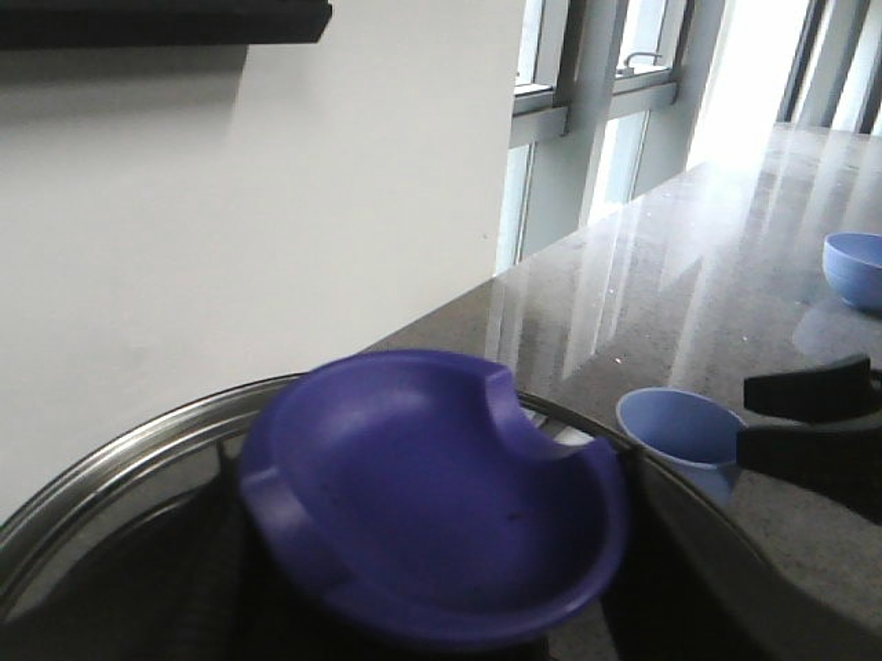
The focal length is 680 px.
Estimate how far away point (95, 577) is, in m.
0.070
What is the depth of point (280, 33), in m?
0.395
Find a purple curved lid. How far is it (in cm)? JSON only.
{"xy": [429, 503], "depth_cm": 10.0}
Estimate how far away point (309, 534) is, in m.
0.085
